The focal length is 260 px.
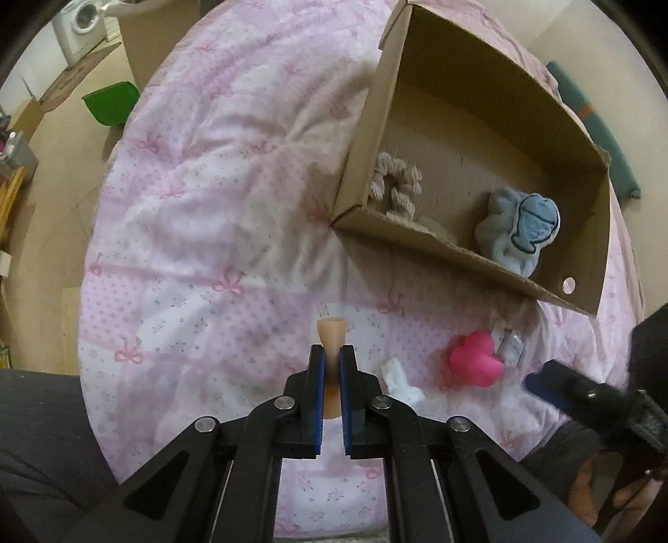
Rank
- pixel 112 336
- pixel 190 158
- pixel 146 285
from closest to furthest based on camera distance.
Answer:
pixel 112 336
pixel 146 285
pixel 190 158

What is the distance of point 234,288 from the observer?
6.74 inches

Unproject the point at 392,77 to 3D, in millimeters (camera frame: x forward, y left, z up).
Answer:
(104, -33, 112)

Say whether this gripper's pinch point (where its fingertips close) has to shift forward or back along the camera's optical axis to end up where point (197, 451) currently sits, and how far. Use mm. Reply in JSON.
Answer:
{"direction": "back", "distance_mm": 77}

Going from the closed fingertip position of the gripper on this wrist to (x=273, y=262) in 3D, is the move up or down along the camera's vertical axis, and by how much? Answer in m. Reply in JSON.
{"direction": "up", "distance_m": 0.049}

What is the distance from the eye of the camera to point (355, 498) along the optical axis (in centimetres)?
13.7

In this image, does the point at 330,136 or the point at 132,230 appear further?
the point at 330,136

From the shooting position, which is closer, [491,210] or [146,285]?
[146,285]

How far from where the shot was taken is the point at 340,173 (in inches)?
7.94

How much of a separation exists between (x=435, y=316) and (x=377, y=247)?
0.249 feet

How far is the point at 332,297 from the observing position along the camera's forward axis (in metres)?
0.184

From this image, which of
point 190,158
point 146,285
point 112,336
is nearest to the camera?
point 112,336

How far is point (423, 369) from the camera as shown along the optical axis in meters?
0.190

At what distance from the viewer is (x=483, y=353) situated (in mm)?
171

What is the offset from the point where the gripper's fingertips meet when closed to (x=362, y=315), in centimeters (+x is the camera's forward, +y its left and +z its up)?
(5.6, -2.3, 1.2)

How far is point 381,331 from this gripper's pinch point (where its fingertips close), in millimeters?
69

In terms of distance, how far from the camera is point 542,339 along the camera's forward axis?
219mm

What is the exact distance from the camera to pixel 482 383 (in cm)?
16.6

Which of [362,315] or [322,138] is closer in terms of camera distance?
[362,315]

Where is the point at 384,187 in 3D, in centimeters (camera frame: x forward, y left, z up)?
(19.8, -4.3, 7.9)

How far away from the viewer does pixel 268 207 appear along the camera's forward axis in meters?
0.180

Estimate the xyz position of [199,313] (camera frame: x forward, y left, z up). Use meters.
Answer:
(0.160, 0.091, -0.020)

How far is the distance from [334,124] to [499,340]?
26.3 cm

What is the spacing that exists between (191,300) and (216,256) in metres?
0.036

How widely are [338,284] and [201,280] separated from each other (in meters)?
0.099

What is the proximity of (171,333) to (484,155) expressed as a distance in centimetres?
33.4

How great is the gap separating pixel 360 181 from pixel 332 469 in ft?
0.600
